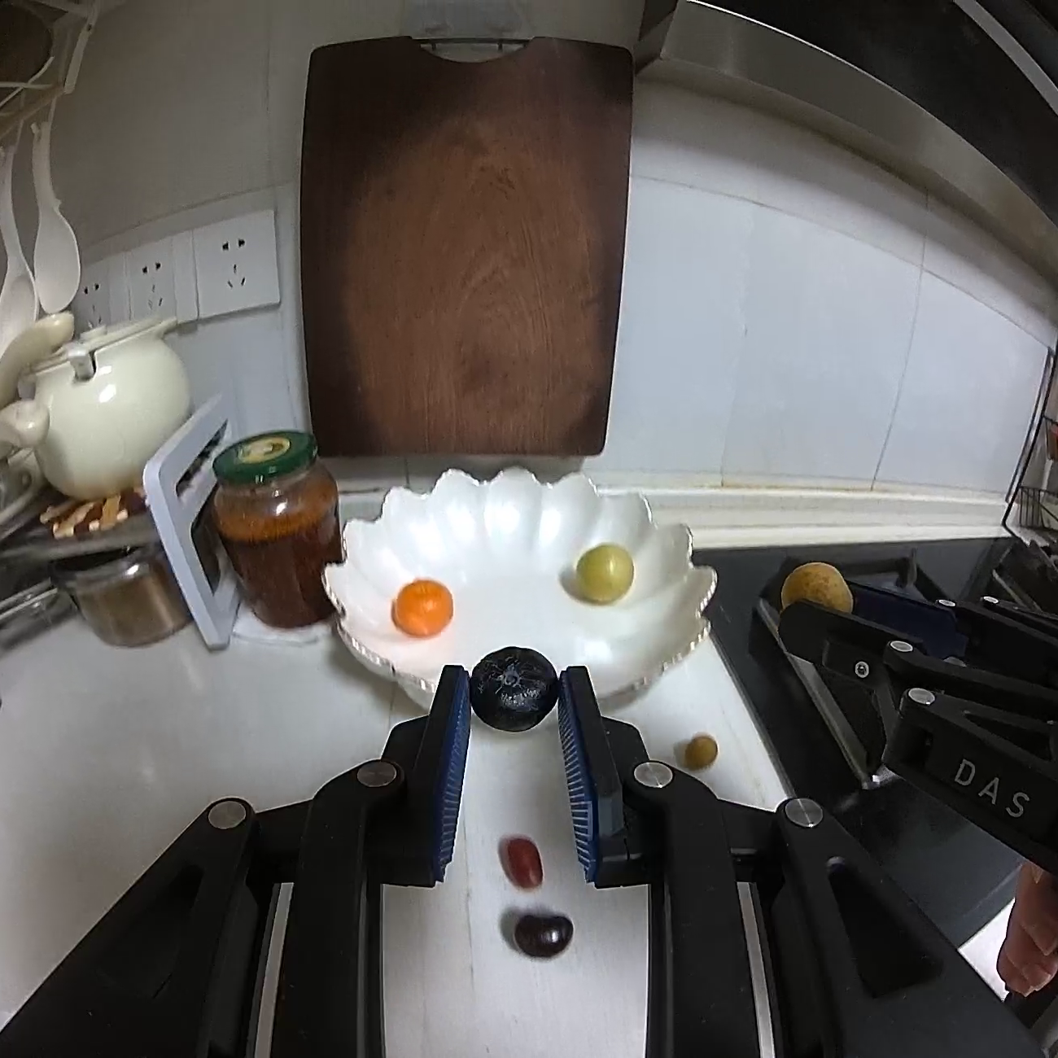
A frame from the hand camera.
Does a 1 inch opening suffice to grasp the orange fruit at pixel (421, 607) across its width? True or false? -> false
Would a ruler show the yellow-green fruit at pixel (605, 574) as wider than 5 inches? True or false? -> false
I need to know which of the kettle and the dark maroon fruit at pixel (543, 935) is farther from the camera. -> the kettle
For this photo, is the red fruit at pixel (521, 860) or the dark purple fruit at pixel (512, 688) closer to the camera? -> the dark purple fruit
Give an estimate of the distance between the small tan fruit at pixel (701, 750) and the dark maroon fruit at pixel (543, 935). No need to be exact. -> approximately 6 inches
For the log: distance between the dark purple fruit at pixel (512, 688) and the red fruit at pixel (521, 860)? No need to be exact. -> approximately 7 inches
